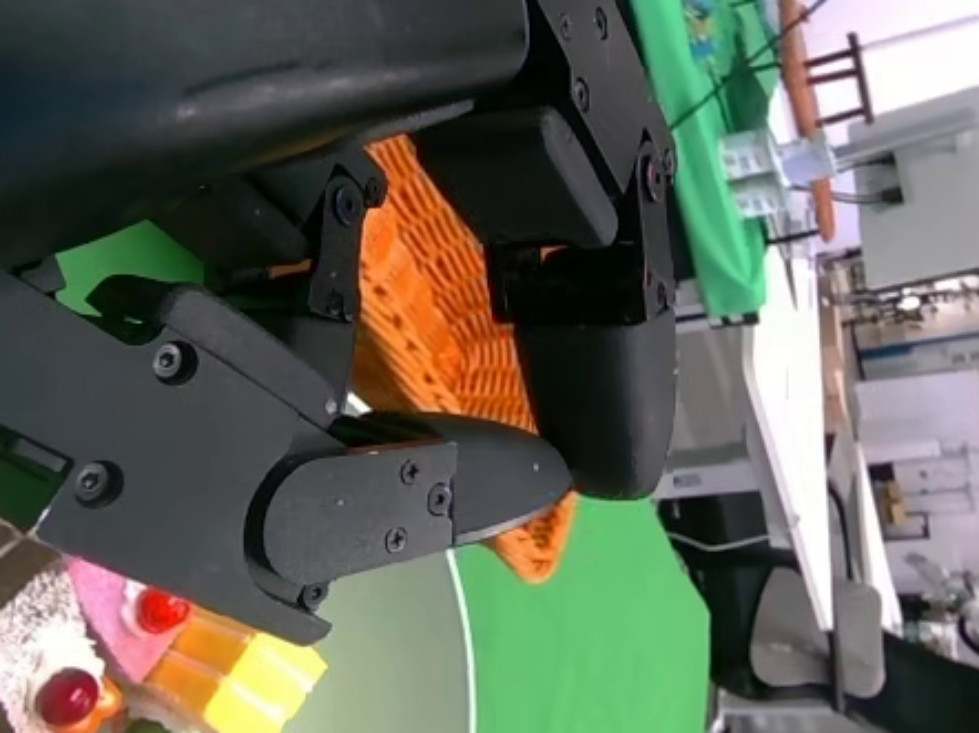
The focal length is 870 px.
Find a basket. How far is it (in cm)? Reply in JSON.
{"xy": [406, 269], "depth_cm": 46.6}
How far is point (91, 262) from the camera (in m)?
0.299
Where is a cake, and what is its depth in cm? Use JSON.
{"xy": [233, 680], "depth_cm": 24.1}
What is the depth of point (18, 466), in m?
0.078
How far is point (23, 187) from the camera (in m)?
0.059
